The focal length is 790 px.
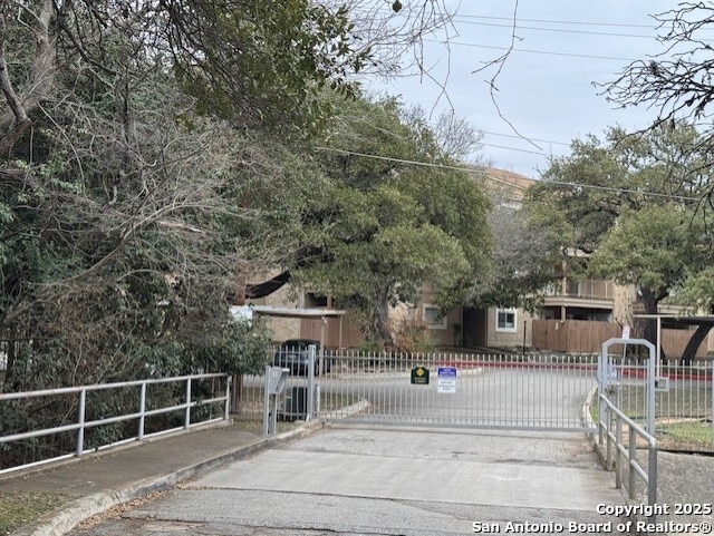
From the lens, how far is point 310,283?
20812 millimetres

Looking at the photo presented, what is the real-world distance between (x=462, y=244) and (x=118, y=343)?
37.0 ft

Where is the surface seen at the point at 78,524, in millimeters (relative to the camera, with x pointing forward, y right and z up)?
(7383, -2607, -2403)

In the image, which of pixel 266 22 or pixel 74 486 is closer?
pixel 266 22

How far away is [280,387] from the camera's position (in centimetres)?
1447

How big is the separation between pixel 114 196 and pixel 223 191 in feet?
13.6

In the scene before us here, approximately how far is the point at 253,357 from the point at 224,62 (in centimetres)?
938

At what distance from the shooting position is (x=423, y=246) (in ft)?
59.5

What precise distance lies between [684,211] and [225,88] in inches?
904

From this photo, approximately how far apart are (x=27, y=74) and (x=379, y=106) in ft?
34.6

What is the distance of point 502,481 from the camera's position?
34.8 feet

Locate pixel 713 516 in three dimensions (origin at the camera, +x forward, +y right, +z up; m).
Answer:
(8.34, 3.77, -2.63)

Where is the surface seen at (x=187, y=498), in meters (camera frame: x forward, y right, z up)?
(8.82, -1.89, -2.58)

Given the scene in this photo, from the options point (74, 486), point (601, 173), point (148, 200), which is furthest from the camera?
point (601, 173)

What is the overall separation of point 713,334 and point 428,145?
41862 millimetres

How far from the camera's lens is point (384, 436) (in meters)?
16.0

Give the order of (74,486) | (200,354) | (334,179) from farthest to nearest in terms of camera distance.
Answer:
(334,179) → (200,354) → (74,486)

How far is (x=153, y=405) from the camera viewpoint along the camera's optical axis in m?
13.9

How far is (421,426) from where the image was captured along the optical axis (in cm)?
1709

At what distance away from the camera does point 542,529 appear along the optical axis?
7660mm

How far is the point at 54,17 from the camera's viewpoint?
10195mm

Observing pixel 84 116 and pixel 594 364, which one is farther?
pixel 594 364

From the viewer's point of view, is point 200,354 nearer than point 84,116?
No
